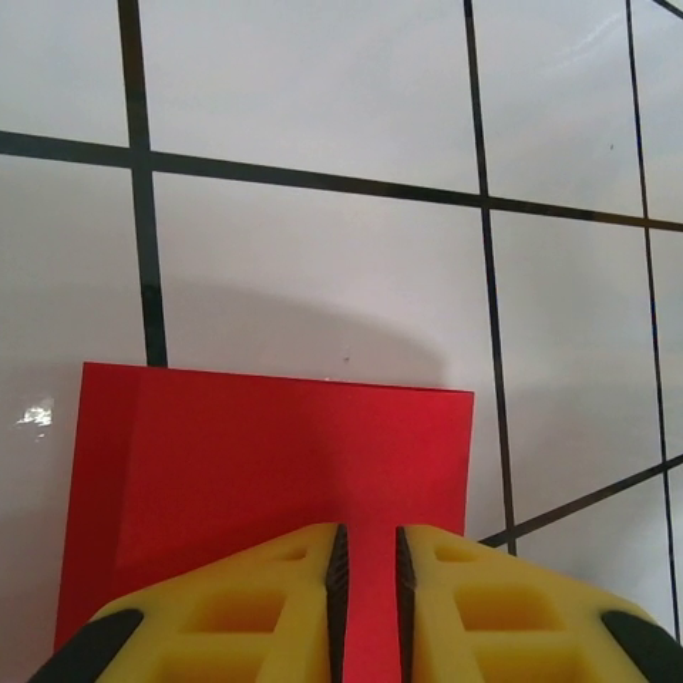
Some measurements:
How big is the gap between the gripper tips and the red paper @ (201, 466)?
(a) 2.6 cm
(b) 3.7 cm
Answer:
(b)
